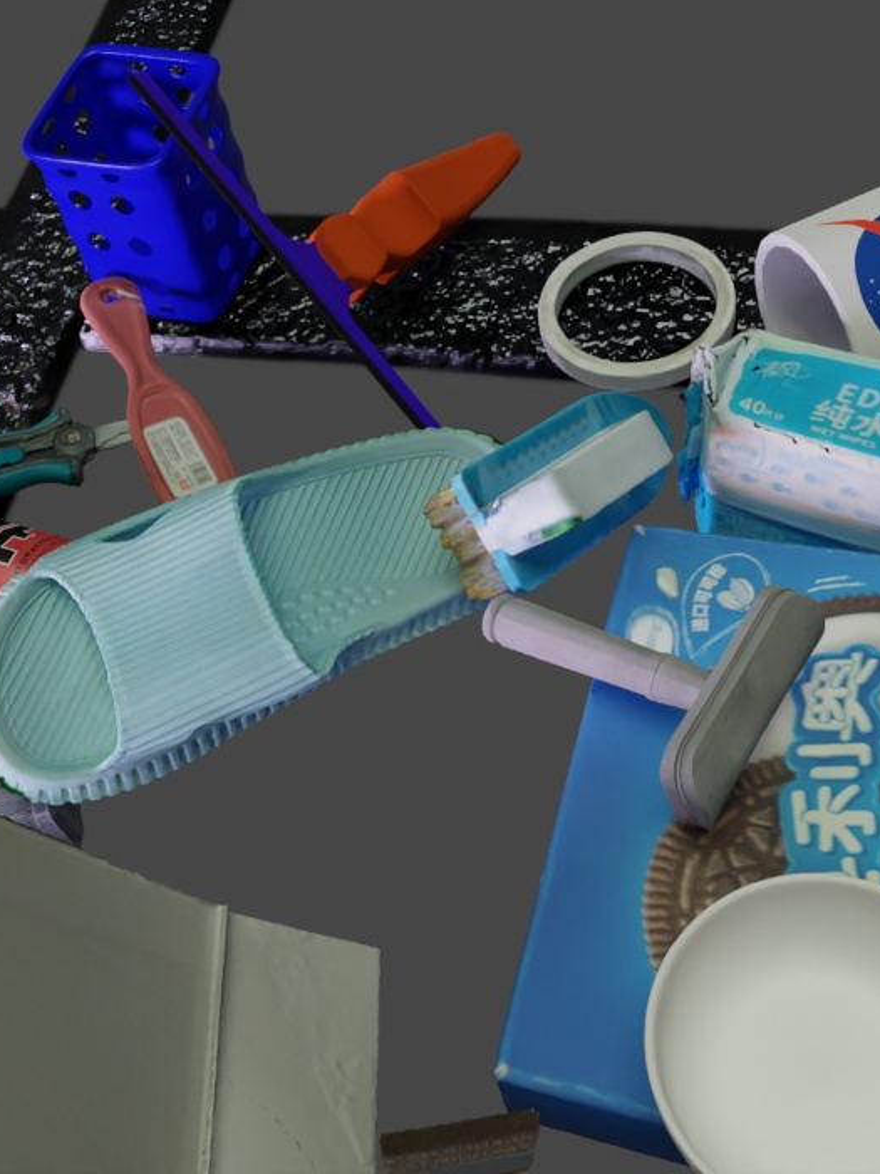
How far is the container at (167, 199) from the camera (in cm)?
80.4
